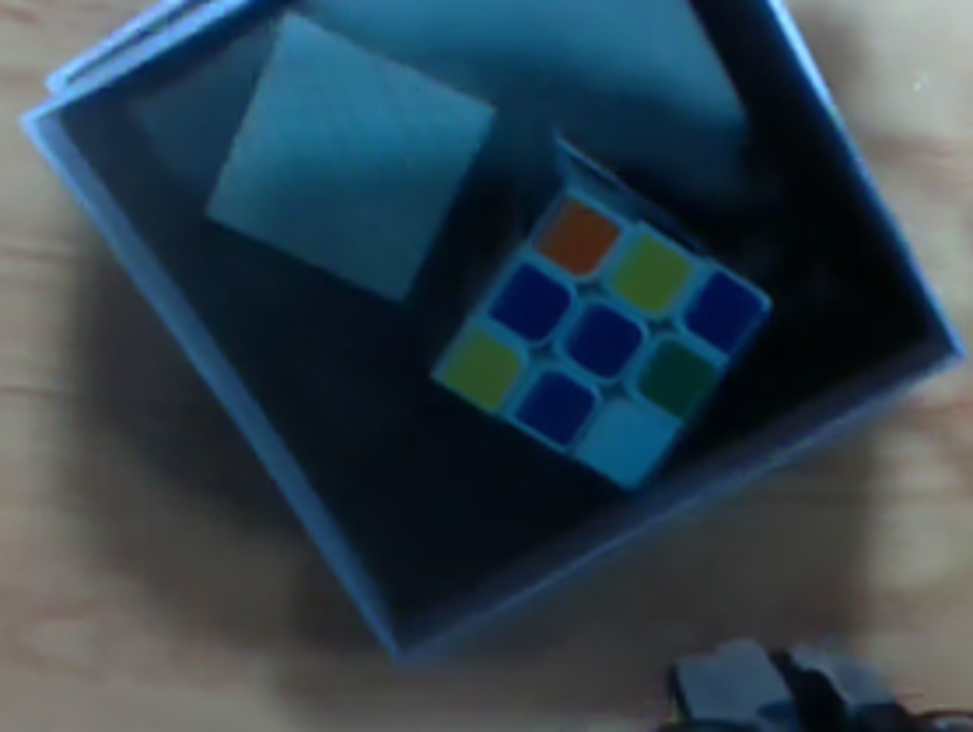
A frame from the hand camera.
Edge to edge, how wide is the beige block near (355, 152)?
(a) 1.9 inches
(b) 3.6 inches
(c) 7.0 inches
(a) 1.9 inches
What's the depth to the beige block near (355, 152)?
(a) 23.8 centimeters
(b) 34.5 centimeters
(b) 34.5 centimeters
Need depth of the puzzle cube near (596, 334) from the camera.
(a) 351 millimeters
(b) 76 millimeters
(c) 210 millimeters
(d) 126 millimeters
(a) 351 millimeters
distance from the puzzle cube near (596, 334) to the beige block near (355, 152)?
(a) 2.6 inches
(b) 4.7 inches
(a) 2.6 inches
